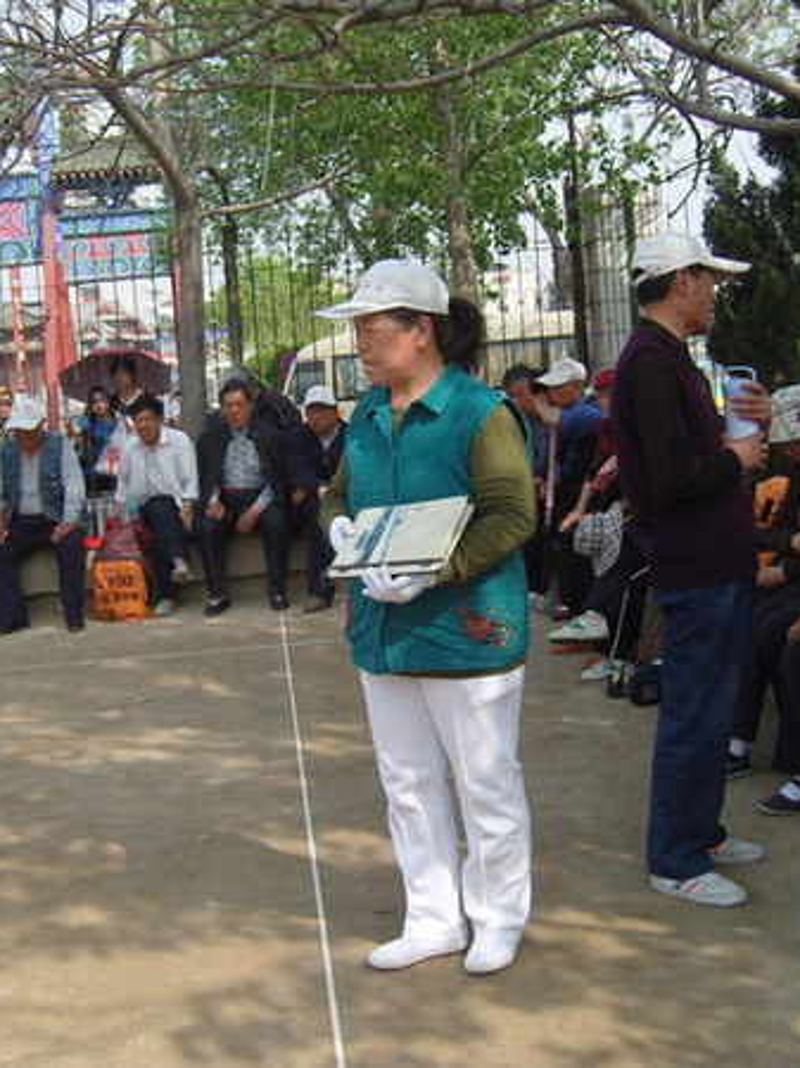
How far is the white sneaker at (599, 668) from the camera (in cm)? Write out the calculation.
Edges: (582, 670), (625, 669)
Physical span across the line of sight ≈ 18.4 cm
Span in the image = √((625 - 582)² + (670 - 669)²) = 43 px
Focal length ≈ 1400 px
Distance = focal length · physical span / span in the image = 1400 · 18.4 / 43 = 599.1 cm
